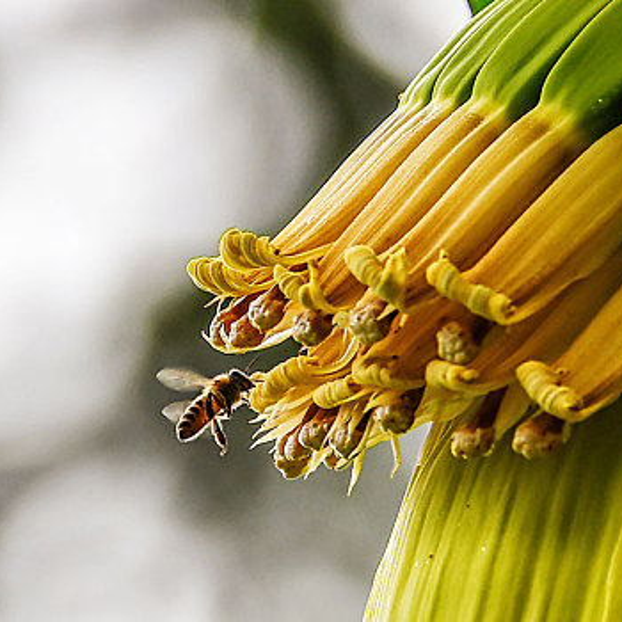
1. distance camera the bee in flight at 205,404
10.3 in
